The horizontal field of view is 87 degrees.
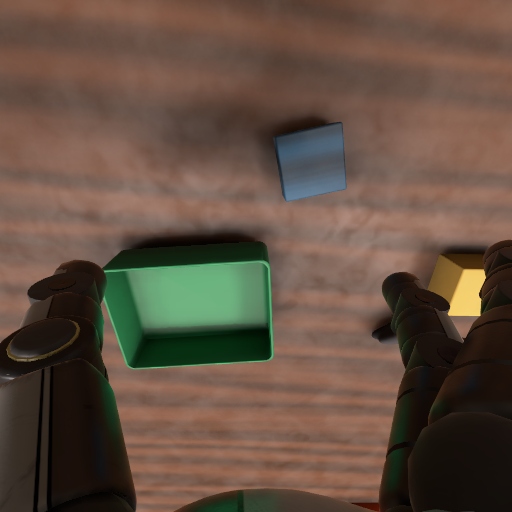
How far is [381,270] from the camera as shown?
328 millimetres

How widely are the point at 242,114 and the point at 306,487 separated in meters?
0.647

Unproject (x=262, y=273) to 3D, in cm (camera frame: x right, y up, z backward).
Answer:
(0.8, -2.1, -32.2)

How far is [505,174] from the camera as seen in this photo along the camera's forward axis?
0.933ft

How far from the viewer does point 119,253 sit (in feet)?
0.968

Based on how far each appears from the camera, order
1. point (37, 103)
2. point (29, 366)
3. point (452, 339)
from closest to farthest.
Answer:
point (29, 366) < point (452, 339) < point (37, 103)

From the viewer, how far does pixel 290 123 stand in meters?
0.260

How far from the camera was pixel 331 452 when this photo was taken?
1.564 ft

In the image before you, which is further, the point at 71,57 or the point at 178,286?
the point at 178,286

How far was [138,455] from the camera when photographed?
467 millimetres

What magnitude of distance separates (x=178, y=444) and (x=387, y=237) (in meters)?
0.466

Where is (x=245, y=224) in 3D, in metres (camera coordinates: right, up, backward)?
(-0.012, 0.035, -0.300)

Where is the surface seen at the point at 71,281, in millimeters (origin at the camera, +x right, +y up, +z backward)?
(-86, -12, -125)

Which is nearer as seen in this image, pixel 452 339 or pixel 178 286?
pixel 452 339

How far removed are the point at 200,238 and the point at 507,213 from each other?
0.345 m

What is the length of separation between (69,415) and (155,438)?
0.481m

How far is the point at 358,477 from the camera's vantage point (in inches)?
20.11

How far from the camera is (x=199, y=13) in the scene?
0.224 meters

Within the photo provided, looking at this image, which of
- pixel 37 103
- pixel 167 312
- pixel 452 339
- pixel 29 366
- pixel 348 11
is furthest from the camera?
pixel 167 312

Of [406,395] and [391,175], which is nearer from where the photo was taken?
[406,395]

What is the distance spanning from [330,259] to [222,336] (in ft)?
0.553

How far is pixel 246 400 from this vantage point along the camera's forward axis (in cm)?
41.7

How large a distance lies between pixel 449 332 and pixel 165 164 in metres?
0.266
